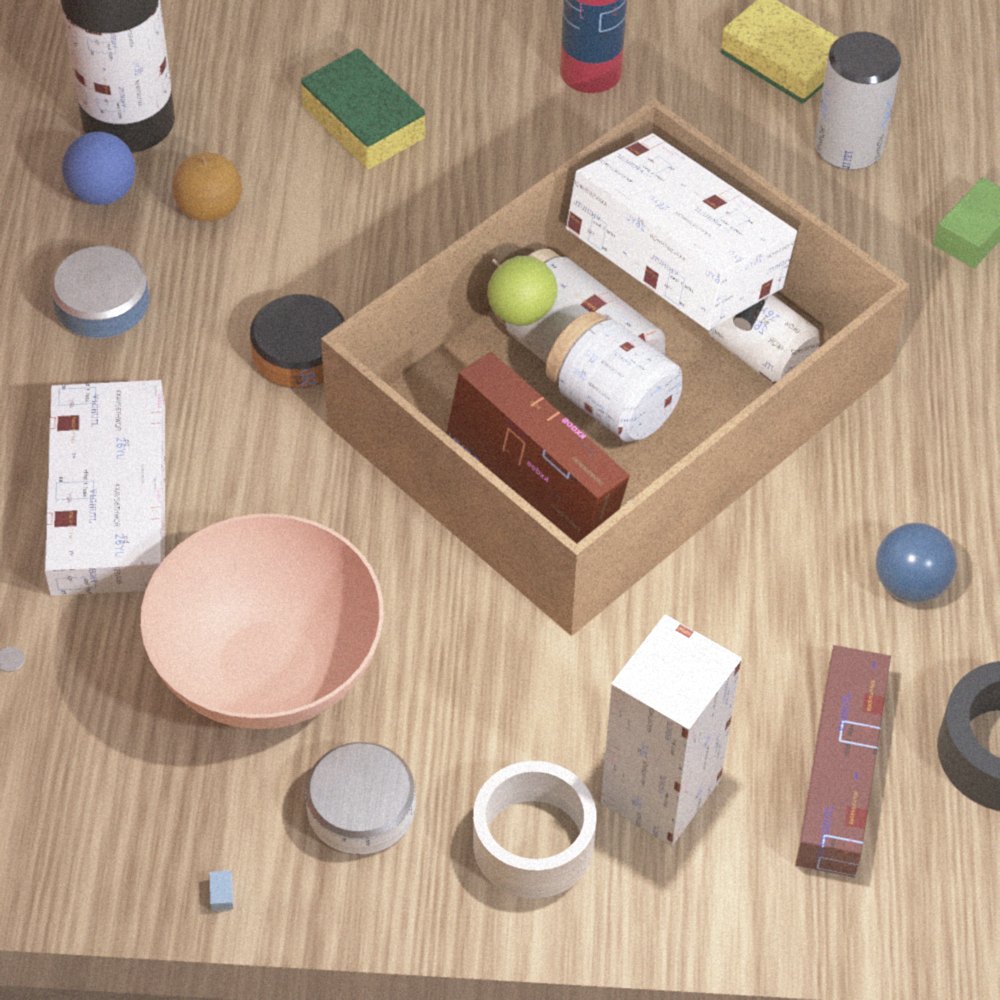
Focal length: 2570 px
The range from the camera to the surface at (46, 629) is 2.1 m.
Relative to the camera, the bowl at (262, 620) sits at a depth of 2.1 m.
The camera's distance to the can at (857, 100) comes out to 2.3 m.
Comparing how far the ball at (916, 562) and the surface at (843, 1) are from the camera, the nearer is the ball at (916, 562).
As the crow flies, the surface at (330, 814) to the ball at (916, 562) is 0.5 m.
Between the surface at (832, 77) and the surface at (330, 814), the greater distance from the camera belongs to the surface at (832, 77).
